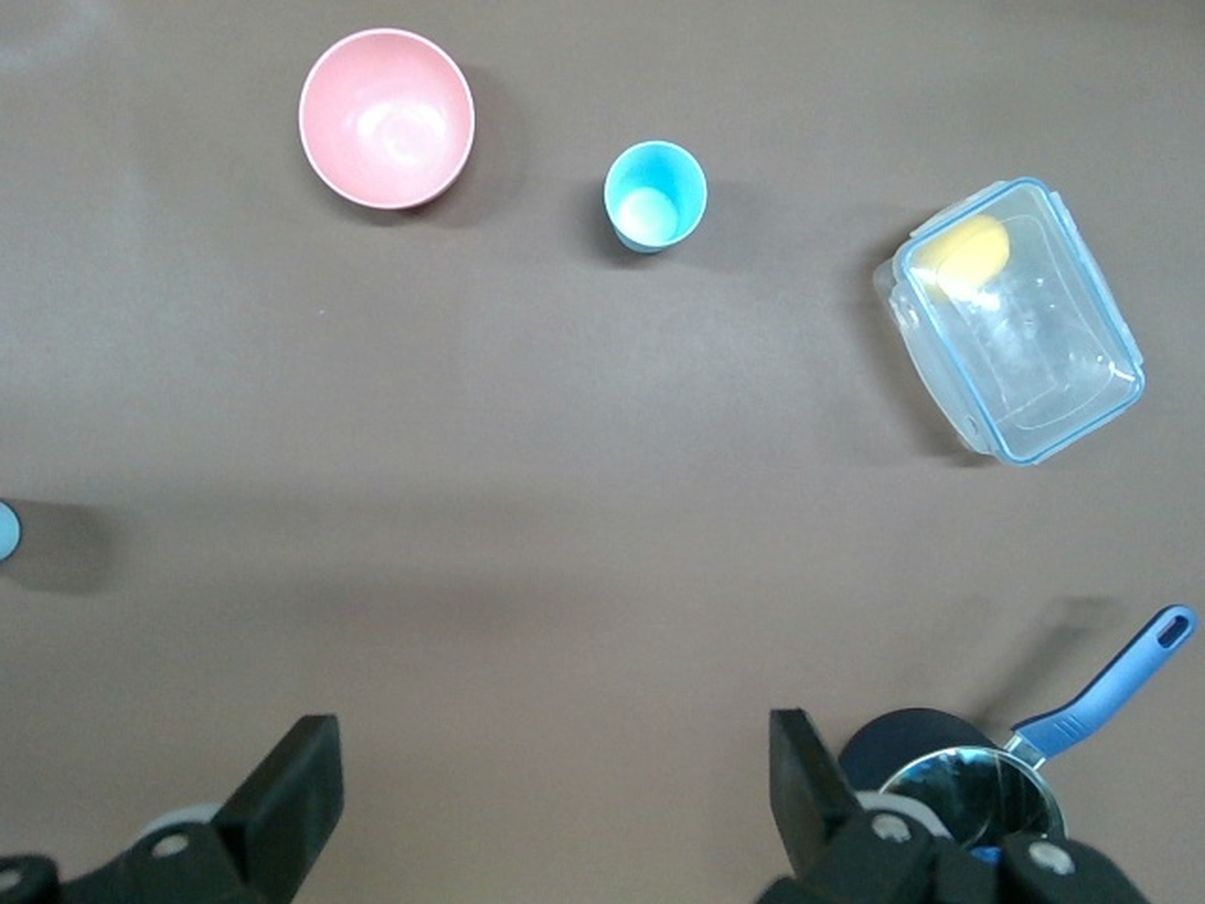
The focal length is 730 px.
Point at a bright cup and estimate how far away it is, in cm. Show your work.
Pixel: (654, 193)
Endpoints: (632, 148), (679, 241)
Apparent size = √((679 - 632)² + (241 - 148)²) = 104 px
Real size ≈ 8.1 cm
Depth = focal length · real size / apparent size = 730 · 8.1 / 104 = 56.9 cm
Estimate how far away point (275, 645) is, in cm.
63.9
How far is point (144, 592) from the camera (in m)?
0.631
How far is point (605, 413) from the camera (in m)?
0.633
